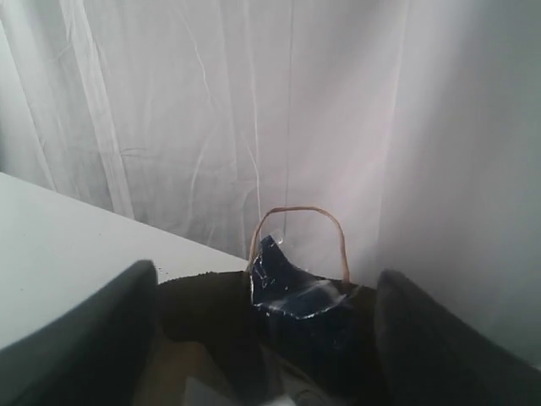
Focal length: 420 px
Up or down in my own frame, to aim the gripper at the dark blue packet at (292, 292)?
down
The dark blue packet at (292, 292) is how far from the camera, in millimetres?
260
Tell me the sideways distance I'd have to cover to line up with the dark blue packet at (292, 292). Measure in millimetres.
right 16
